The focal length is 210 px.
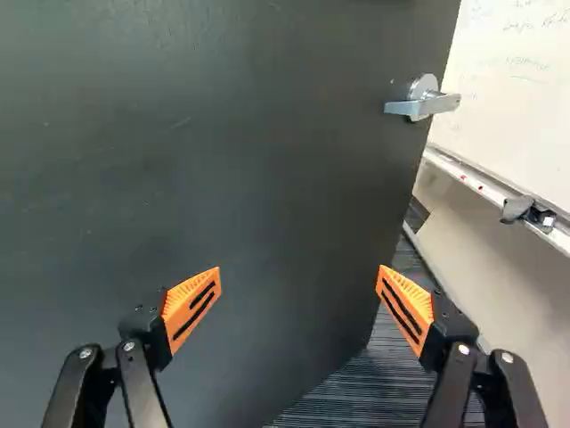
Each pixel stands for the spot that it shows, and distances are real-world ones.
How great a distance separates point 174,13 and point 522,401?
359 mm

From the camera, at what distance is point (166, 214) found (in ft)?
0.916

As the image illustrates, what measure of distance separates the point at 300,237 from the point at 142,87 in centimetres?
32.7

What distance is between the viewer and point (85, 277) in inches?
10.15

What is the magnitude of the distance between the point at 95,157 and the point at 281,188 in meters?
0.234

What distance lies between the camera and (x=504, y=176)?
2.545ft

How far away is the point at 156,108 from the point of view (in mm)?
224

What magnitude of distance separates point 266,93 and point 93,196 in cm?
23.6

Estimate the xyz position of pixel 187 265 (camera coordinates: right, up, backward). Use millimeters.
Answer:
(-163, -65, -328)

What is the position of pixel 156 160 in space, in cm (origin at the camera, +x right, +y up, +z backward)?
(-15.8, 7.3, -24.5)

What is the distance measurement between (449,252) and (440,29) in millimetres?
1193

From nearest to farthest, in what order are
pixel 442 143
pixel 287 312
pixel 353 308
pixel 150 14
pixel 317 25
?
1. pixel 150 14
2. pixel 317 25
3. pixel 287 312
4. pixel 353 308
5. pixel 442 143

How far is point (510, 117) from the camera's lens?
0.741 meters

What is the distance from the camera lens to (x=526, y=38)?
0.661 meters

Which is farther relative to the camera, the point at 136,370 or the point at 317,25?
the point at 317,25

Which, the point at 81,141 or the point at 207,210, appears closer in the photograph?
the point at 81,141

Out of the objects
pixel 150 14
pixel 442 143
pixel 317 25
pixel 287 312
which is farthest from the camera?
pixel 442 143

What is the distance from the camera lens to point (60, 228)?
0.731 feet

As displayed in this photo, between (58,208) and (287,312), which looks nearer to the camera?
(58,208)

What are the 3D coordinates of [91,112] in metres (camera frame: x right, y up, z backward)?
(-0.192, 0.105, -0.198)

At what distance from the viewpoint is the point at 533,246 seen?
76.8cm

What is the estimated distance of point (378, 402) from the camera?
0.815 meters

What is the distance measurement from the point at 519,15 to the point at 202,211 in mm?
1213
